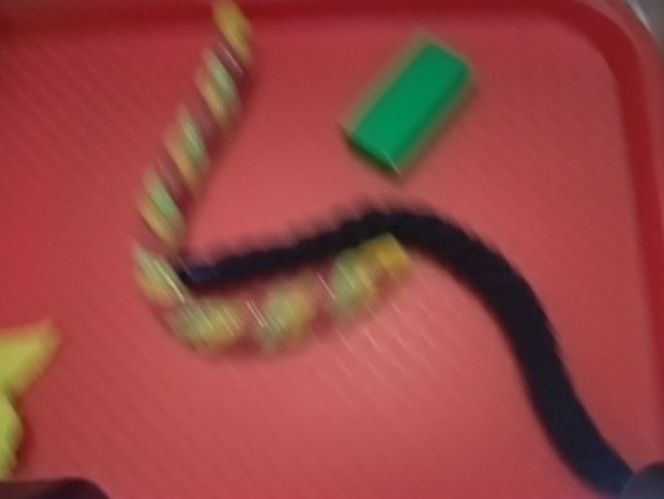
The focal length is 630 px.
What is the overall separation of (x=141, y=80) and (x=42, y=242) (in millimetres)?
96

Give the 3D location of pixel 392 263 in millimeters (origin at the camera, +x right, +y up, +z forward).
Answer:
(27, -6, 281)

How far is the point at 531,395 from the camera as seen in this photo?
0.873 feet

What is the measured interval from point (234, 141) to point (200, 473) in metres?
0.156

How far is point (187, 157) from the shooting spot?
1.001 ft

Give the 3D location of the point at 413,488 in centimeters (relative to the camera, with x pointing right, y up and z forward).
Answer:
(3.5, -10.2, 26.1)

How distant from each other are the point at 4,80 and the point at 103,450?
0.658 ft

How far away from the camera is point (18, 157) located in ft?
1.056

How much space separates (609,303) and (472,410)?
0.079 metres

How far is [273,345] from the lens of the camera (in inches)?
11.15

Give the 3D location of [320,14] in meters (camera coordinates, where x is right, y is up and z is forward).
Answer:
(-0.006, 0.118, 0.323)

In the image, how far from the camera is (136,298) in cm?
29.6

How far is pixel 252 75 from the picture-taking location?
0.321 meters

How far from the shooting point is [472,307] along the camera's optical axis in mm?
281

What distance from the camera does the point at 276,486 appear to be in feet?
0.873

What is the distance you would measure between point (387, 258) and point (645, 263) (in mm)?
119

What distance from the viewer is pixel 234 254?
11.26 inches

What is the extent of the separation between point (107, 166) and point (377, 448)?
0.622 feet
